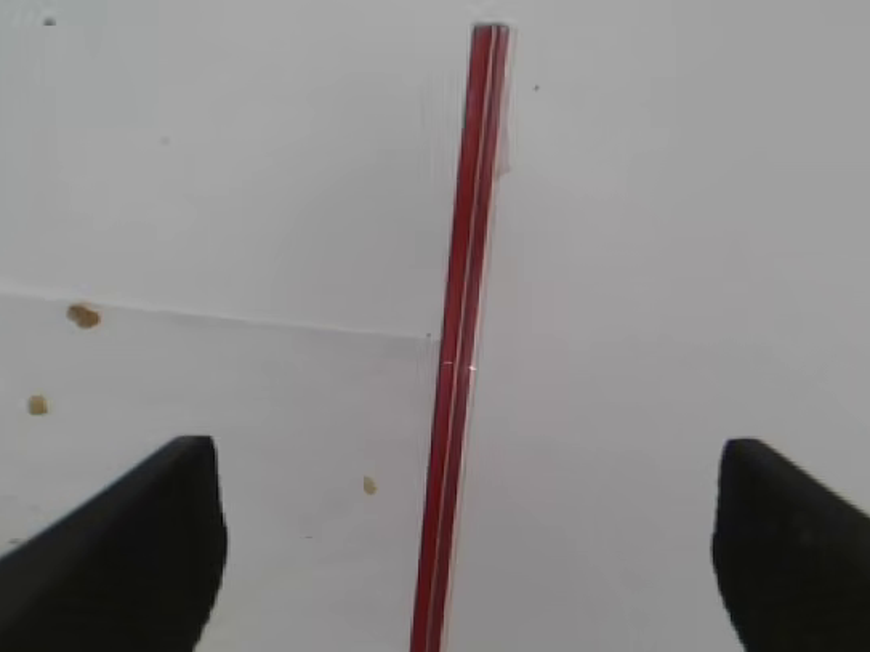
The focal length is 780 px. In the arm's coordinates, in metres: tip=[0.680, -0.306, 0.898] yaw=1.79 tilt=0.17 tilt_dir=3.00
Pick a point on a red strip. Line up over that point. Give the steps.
Red strip: at (489, 52)
Going straight down, the gripper lands at: (443, 300)
Error right in the image ≈ 0.014 m
Error up in the image ≈ 0.075 m
Image right, in the arm's axes = (cos(yaw), sin(yaw)) = (cos(1.79), sin(1.79)) = (-0.217, 0.976)
Image up, in the arm's axes = (-sin(yaw), cos(yaw)) = (-0.976, -0.217)
Move = error right · image right + error up · image up = 0.014 · (-0.217, 0.976) + 0.075 · (-0.976, -0.217) = (-0.076, -0.003) m
Goal = tip + move = (0.680, -0.306) + (-0.076, -0.003) = (0.604, -0.309) m
Length of the move = √((-0.076)² + (-0.003)²) = 0.076 m
Lined up already (within 0.02 m)? 0.076 ≥ 0.02, so no
